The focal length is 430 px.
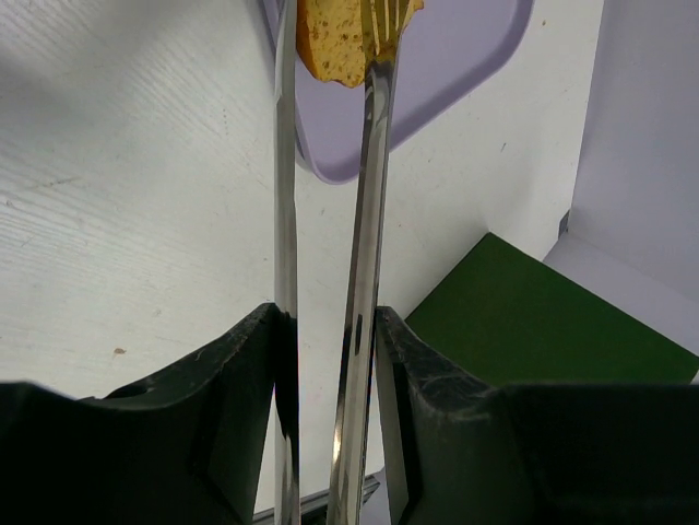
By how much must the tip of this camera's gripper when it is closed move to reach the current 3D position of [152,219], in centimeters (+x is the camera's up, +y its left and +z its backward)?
(4.0, 8.8, -6.1)

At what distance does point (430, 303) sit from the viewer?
1.783ft

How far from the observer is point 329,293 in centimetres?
37.1

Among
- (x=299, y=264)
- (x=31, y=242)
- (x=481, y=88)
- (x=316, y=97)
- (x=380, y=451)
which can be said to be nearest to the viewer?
(x=31, y=242)

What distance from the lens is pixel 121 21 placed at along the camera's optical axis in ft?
0.512

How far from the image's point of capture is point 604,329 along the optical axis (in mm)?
480

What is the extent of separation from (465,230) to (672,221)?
17.15 inches

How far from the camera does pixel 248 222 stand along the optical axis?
25.8cm

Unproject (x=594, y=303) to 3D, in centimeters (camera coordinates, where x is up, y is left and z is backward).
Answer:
(-4.3, -29.8, -49.9)

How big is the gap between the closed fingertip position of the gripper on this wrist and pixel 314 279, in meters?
0.193

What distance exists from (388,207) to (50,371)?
0.852 ft

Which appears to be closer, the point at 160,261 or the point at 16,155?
the point at 16,155

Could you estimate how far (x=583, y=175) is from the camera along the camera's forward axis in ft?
2.444

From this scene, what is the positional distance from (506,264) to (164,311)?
43.7cm

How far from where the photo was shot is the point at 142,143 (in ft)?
0.613

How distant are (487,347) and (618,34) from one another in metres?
0.376

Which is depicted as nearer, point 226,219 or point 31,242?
point 31,242

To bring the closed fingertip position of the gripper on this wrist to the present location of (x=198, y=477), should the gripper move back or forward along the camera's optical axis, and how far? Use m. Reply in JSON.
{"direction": "back", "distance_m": 0.082}

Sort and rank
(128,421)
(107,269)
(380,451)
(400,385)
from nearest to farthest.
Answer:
(128,421)
(400,385)
(107,269)
(380,451)

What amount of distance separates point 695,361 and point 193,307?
1.645 feet

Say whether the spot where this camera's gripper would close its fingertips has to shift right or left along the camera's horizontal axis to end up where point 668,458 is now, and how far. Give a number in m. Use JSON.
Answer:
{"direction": "right", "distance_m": 0.029}

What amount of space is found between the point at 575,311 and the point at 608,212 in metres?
0.410

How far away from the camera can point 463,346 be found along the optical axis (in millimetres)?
506

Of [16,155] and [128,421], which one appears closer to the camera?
[128,421]

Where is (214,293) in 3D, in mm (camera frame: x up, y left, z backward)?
(-17, 80, -271)

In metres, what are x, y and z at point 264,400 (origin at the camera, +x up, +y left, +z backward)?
(-0.037, 0.021, -0.120)

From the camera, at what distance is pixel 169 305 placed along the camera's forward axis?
0.821 feet
